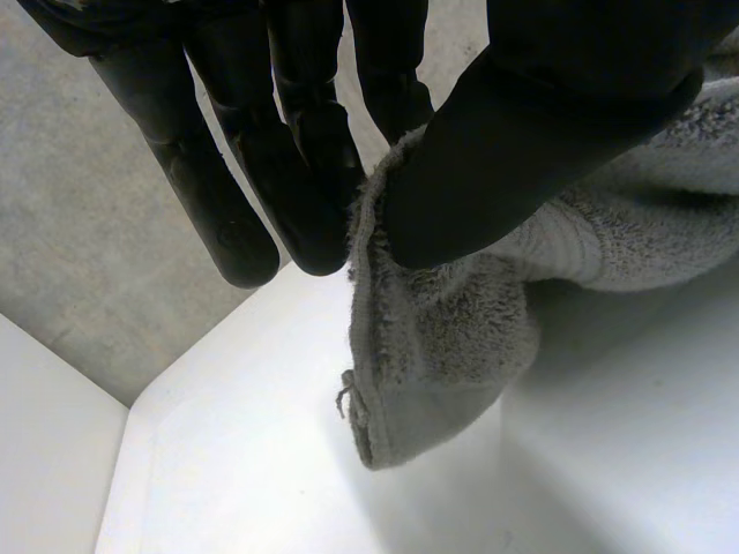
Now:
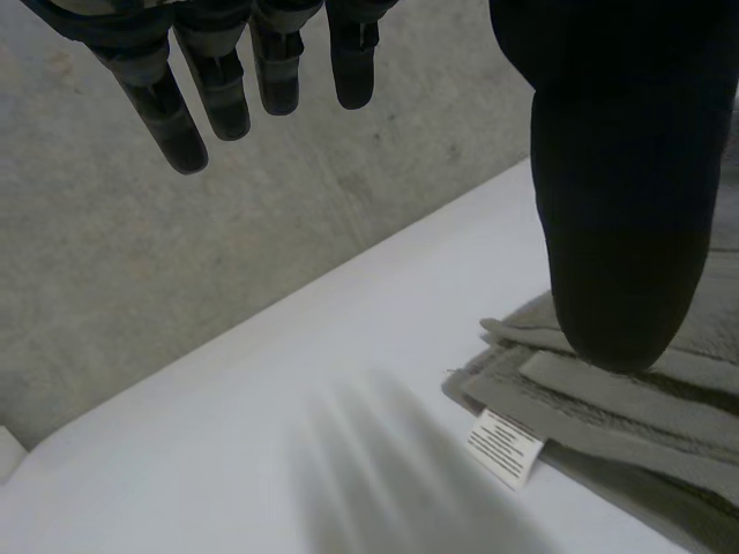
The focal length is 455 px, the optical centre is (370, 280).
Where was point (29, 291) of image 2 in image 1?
[92, 261]
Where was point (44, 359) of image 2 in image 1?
[121, 323]
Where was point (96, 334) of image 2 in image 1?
[163, 291]
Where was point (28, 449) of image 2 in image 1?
[128, 406]
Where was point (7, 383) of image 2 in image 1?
[94, 350]
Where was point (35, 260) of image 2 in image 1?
[91, 229]
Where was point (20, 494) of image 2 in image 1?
[144, 438]
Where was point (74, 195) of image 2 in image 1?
[112, 158]
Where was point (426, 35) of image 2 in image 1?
out of view
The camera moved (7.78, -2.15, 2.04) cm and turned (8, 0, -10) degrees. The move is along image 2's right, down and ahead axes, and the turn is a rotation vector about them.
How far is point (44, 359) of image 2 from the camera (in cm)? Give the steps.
In image 1: (121, 323)
Lens distortion: small
With the camera's turn undone = (121, 323) rotated by (-8, 0, 10) degrees = (108, 343)
Disparity in x = 108 - 44 = 64 px
Pixels from centre = 108 - 370 = -262 px
Depth = (focal length * move right - pixels from centre * move ahead) / disparity = (455 * 7.78 - (-262) * 2.04) / 64 = (3539.9 - (-534.48)) / 64 = 4074.38 / 64 = 63.7 cm
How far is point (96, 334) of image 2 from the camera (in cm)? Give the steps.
In image 1: (163, 291)
Lens distortion: small
With the camera's turn undone = (163, 291) rotated by (-8, 0, 10) degrees = (157, 318)
Disparity in x = 157 - 96 = 61 px
Pixels from centre = 157 - 370 = -213 px
Depth = (focal length * move right - pixels from centre * move ahead) / disparity = (455 * 7.78 - (-213) * 2.04) / 61 = (3539.9 - (-434.52)) / 61 = 3974.42 / 61 = 65.2 cm
